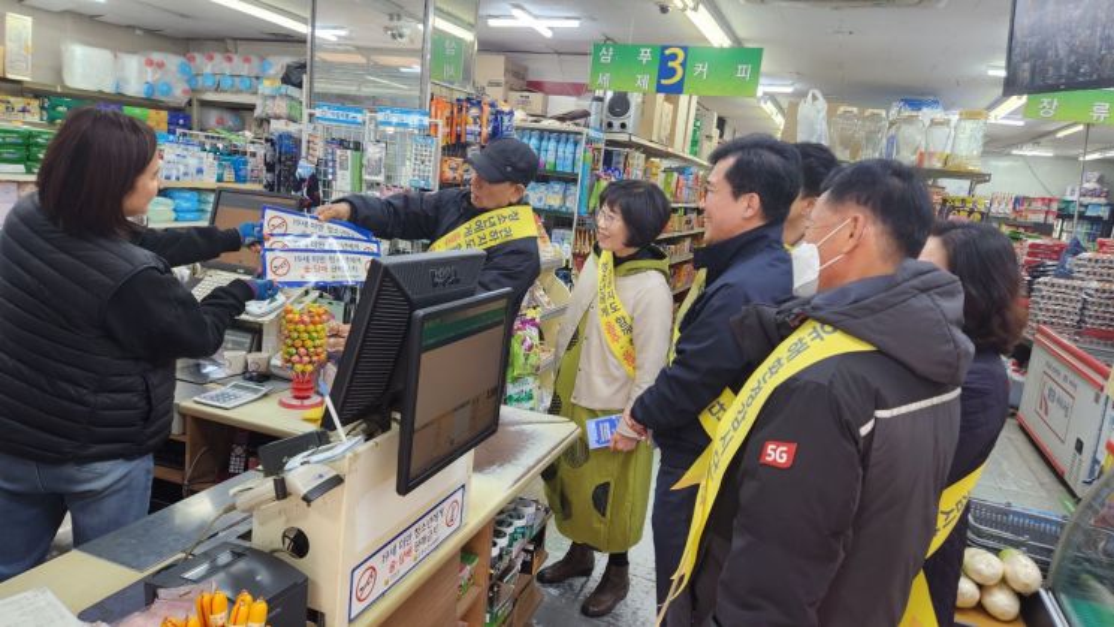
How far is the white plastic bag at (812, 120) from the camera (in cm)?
513.7
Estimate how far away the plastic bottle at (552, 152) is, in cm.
546.1
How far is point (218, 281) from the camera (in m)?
3.15
